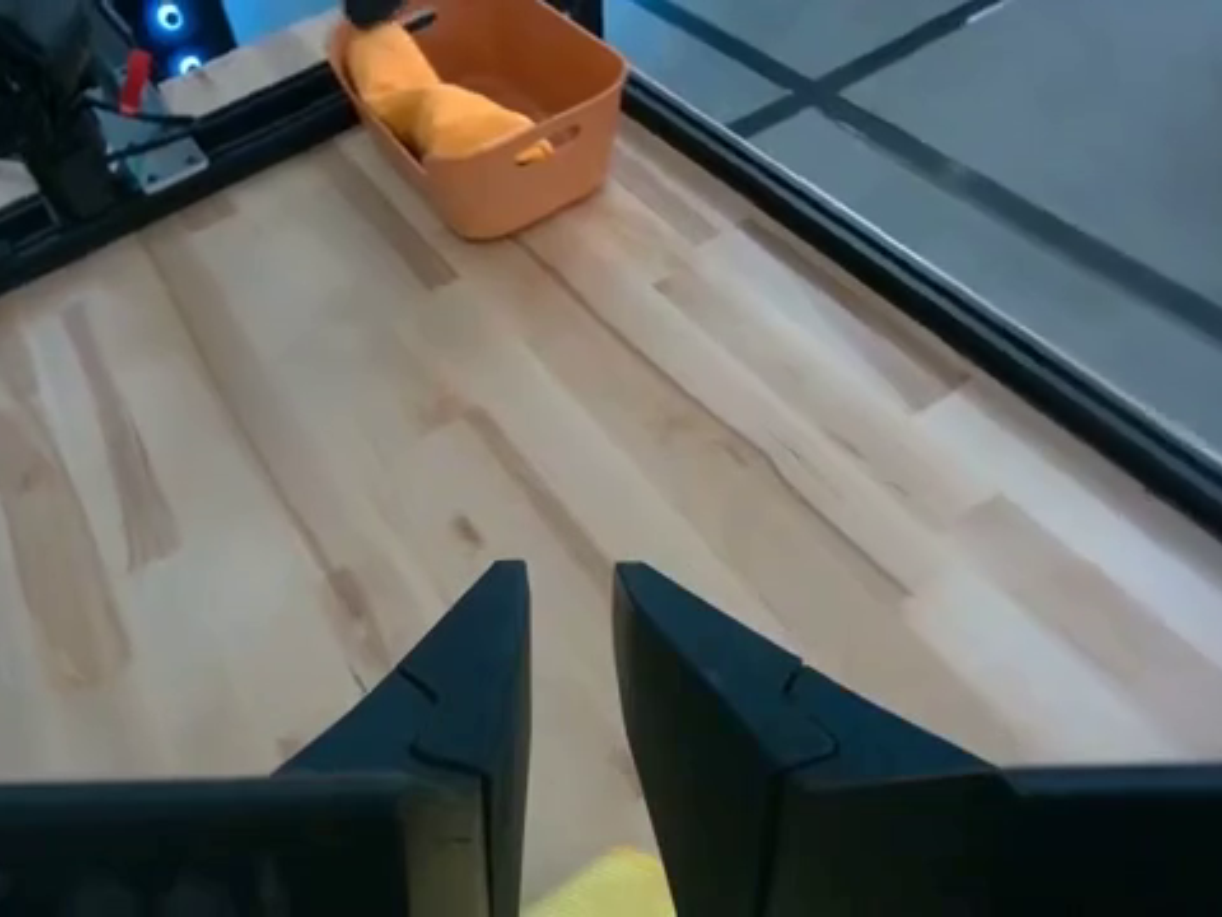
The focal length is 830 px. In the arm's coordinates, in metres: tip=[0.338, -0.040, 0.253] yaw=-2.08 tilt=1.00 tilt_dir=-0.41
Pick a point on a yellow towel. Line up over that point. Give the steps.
Yellow towel: at (612, 880)
Spot straight below the gripper: (639, 901)
Offset right in the picture ≈ -0.010 m
Offset up in the picture ≈ 0.008 m
Picture right, in the arm's axes = (cos(yaw), sin(yaw)) = (cos(-2.08), sin(-2.08)) = (-0.487, -0.873)
Picture up, in the arm's axes = (-sin(yaw), cos(yaw)) = (0.873, -0.487)
Move = offset right · picture right + offset up · picture up = -0.010 · (-0.487, -0.873) + 0.008 · (0.873, -0.487) = (0.012, 0.005) m
New position = tip + move = (0.338, -0.040) + (0.012, 0.005) = (0.350, -0.035) m
Distance to move = √(0.012² + 0.005²) = 0.013 m
Lined up before moving (within 0.02 m)? 0.013 < 0.02, so yes
